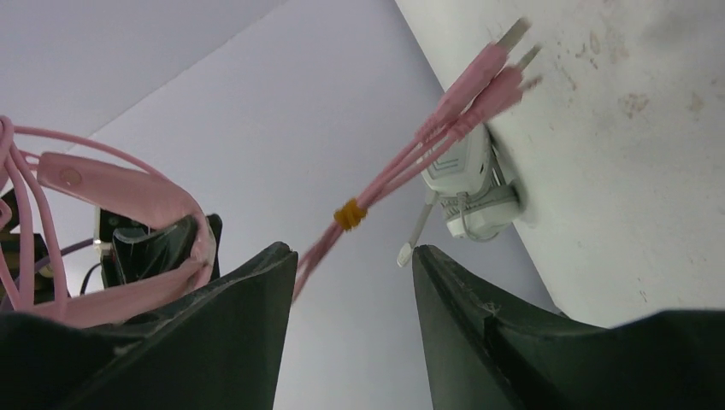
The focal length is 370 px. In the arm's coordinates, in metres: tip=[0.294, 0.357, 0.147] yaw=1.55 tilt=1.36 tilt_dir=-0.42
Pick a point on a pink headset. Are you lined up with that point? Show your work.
Pink headset: pixel (137, 194)
Where the gripper would land if lowered straight down: (700, 86)
Offset right in the picture ≈ -0.053 m
Offset up in the picture ≈ -0.110 m
Picture right, in the arm's axes = (cos(yaw), sin(yaw)) = (cos(1.55), sin(1.55)) = (0.021, 1.000)
Picture up, in the arm's axes = (-sin(yaw), cos(yaw)) = (-1.000, 0.021)
Move = offset right · picture right + offset up · picture up = -0.053 · (0.021, 1.000) + (-0.110) · (-1.000, 0.021) = (0.109, -0.055) m
Goal = tip + move = (0.294, 0.357) + (0.109, -0.055) = (0.403, 0.302) m
Distance to move = √(0.109² + (-0.055)²) = 0.122 m
Lined up (within 0.02 m)? 0.122 ≥ 0.02, so no
